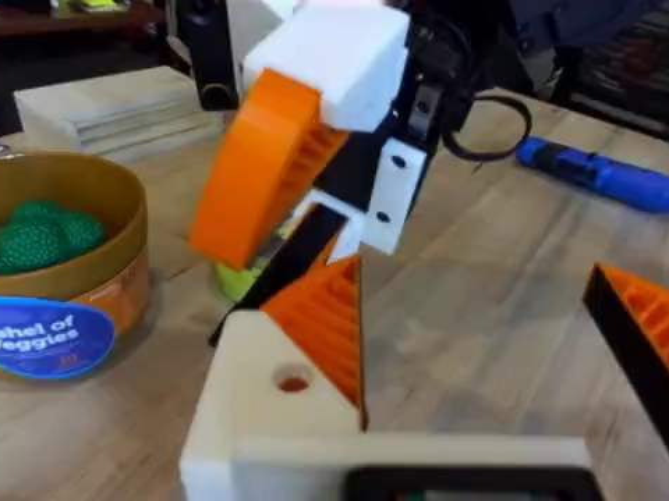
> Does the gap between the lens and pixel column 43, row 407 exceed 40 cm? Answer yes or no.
no
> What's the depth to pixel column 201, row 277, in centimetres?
Its depth is about 42.7 cm.
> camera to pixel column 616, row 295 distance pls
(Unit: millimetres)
147 mm or so.
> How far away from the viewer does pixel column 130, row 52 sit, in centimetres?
Depth: 310.0 cm.
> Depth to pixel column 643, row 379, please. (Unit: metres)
I'd estimate 0.134 m.
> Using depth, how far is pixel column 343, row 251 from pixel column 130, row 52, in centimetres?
Roughly 331.2 cm in a straight line.
